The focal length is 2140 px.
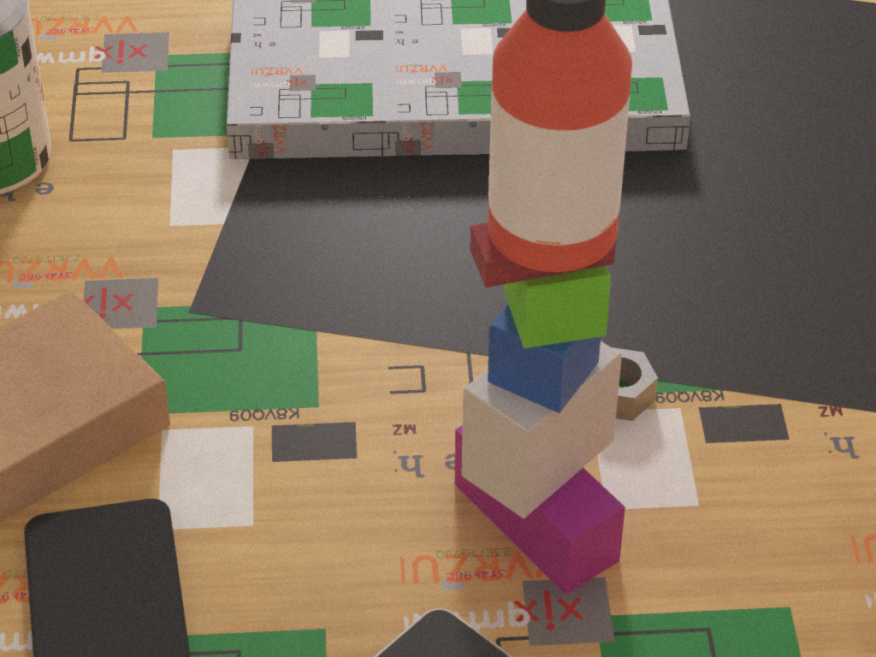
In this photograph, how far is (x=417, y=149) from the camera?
3.941ft

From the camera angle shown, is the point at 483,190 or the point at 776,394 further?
the point at 483,190

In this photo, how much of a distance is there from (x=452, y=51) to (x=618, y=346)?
0.750ft

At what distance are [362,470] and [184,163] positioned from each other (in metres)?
0.250

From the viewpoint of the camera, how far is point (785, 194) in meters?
1.184

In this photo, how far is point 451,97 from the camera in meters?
1.201

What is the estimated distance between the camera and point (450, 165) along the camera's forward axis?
1.200 metres

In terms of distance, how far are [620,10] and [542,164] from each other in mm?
450

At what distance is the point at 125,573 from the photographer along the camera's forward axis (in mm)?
985

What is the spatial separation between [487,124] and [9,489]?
34.9 cm

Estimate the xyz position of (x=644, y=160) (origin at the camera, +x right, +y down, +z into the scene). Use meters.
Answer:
(0.116, -0.094, 1.203)

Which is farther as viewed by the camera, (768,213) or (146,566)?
(768,213)

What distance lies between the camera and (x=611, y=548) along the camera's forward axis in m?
0.989

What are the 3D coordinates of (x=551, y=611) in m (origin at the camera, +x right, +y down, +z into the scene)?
(0.052, 0.130, 0.981)

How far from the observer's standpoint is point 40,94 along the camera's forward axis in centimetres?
116.7

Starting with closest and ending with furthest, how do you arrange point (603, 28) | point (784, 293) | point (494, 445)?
1. point (603, 28)
2. point (494, 445)
3. point (784, 293)

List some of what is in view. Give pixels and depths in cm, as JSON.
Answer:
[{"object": "box", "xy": [412, 76], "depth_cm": 121.4}]

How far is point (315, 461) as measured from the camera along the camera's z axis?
1044 mm
